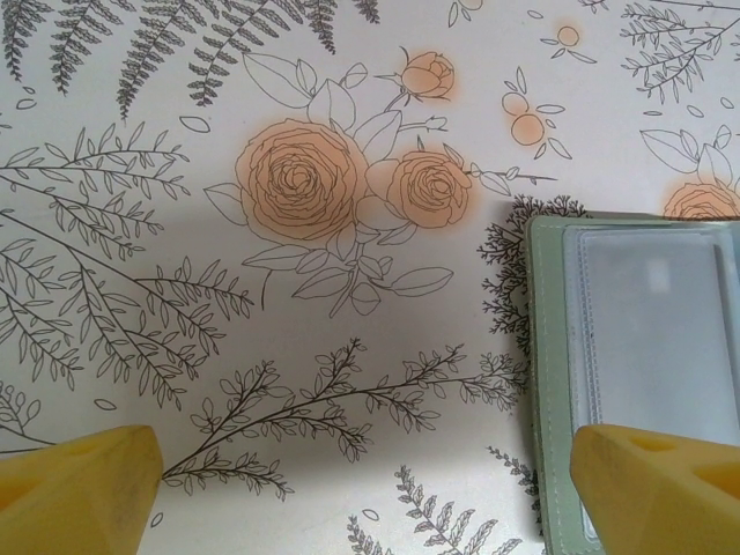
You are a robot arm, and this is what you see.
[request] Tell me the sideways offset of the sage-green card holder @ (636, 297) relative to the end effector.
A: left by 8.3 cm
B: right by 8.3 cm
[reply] B
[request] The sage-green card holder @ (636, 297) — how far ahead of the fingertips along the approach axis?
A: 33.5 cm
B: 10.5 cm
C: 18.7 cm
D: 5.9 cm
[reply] D
